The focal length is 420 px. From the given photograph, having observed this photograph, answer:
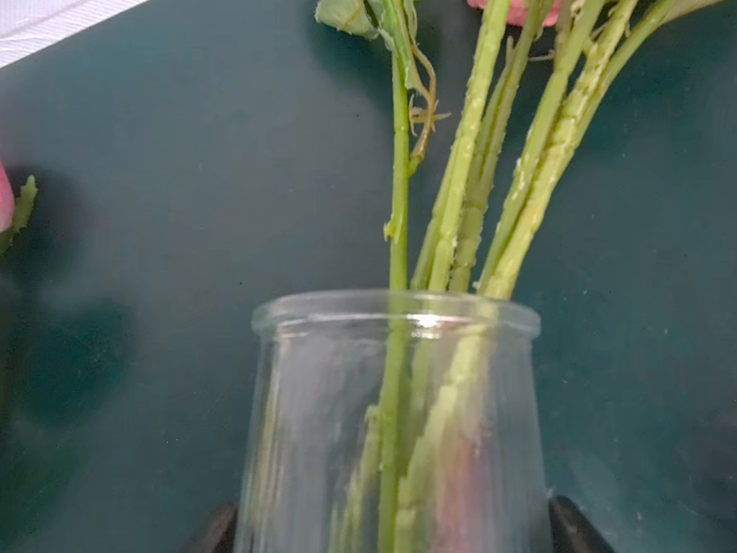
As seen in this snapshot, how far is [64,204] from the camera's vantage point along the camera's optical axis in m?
0.204

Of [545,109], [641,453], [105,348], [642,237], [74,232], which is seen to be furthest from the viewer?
[74,232]

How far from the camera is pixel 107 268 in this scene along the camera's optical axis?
0.619 ft

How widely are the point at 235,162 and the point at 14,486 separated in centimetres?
15.0

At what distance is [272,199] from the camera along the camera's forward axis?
7.36 inches

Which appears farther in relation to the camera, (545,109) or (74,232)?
(74,232)

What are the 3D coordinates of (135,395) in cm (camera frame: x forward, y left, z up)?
(16.9, 9.2, -4.4)

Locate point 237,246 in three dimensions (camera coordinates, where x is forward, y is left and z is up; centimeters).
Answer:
(18.2, 5.5, 1.2)

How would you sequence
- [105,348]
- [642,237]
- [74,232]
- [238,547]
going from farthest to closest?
[74,232] → [105,348] → [642,237] → [238,547]

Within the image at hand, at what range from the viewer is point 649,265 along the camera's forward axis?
15.2cm

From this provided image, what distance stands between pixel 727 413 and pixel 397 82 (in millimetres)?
157

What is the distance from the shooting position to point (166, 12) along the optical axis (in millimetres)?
234

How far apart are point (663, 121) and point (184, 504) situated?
0.232 metres

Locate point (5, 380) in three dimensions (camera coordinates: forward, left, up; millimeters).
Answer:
(180, 151, -41)

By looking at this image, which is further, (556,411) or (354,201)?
(354,201)

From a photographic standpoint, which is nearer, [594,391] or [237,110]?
[594,391]

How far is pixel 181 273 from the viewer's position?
183 millimetres

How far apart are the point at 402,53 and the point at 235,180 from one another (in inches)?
3.50

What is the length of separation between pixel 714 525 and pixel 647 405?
0.037m

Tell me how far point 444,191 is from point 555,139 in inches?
1.30

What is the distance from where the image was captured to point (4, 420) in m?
0.174

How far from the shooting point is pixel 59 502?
161 millimetres

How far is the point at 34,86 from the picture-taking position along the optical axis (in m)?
0.233
